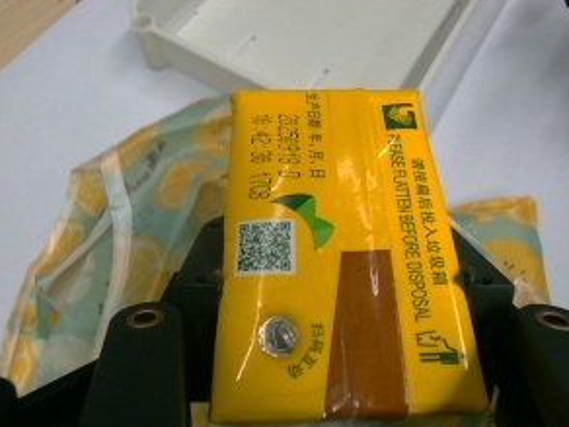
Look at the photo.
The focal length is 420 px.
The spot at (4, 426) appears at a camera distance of 5.3 cm.
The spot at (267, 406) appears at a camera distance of 6.4 cm.
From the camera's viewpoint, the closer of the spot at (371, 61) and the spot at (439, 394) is the spot at (439, 394).
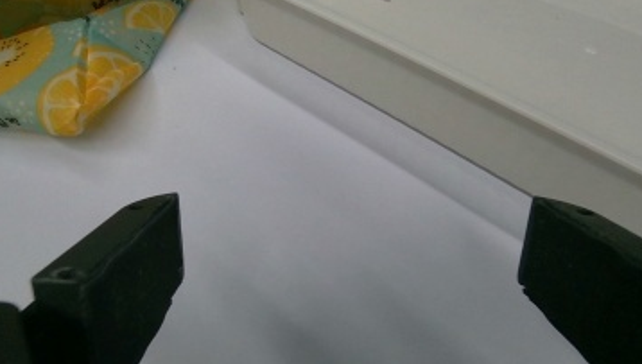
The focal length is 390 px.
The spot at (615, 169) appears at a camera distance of 11.9 cm.
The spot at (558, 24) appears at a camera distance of 20.8 cm.
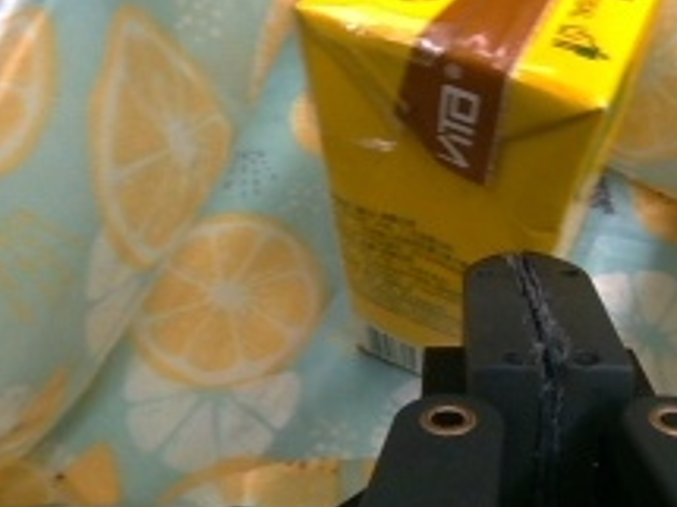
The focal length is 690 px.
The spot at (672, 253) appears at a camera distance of 17.7 cm.
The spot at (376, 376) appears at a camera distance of 17.1 cm.
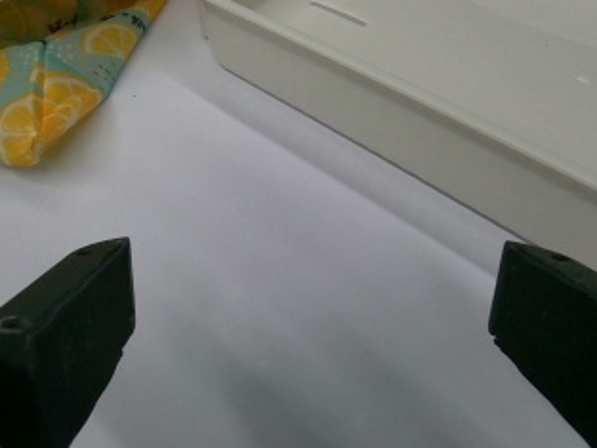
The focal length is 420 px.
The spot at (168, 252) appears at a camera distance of 14.5 cm.
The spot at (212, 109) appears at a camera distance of 18.2 cm.
